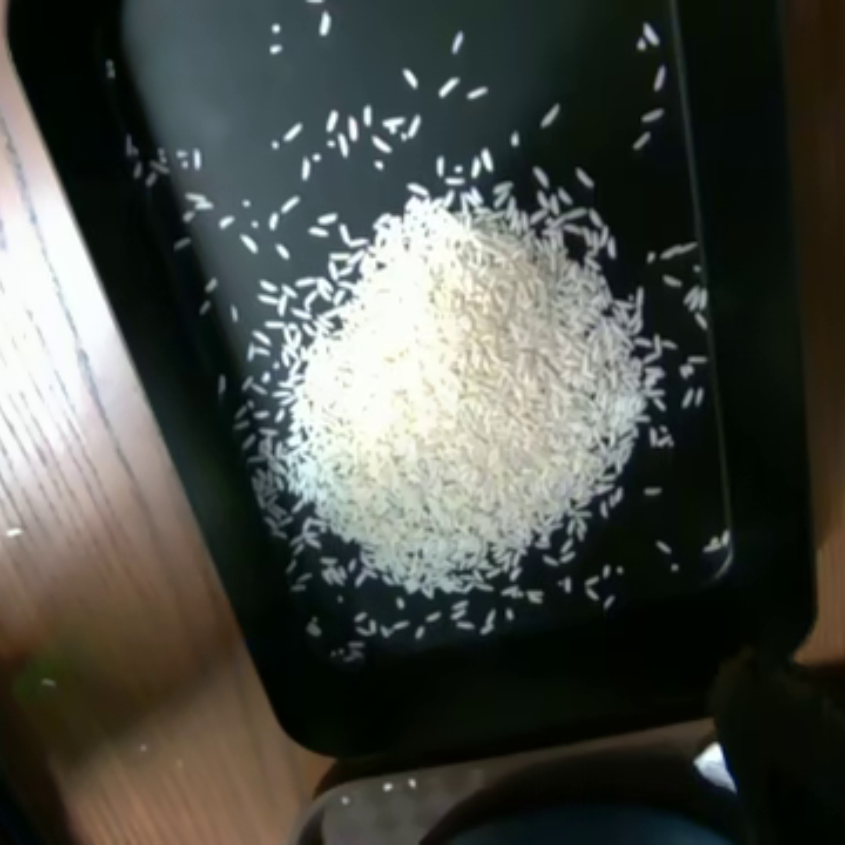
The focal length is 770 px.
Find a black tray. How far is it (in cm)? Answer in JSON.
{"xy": [153, 73], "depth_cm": 22.7}
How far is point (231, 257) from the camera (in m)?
0.247
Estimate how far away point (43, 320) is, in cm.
26.1
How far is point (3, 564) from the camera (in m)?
0.300
